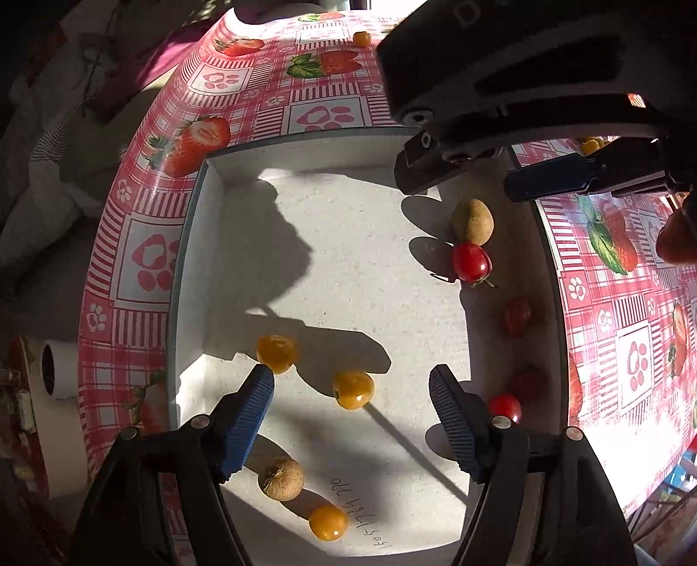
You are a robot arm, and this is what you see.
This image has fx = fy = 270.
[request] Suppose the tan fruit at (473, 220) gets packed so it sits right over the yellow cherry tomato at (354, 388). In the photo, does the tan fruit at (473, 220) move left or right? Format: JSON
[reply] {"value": "left"}
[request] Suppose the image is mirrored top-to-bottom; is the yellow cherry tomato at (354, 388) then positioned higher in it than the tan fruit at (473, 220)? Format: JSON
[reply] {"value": "yes"}
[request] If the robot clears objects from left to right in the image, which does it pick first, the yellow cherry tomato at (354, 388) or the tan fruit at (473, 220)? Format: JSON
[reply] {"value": "the yellow cherry tomato"}
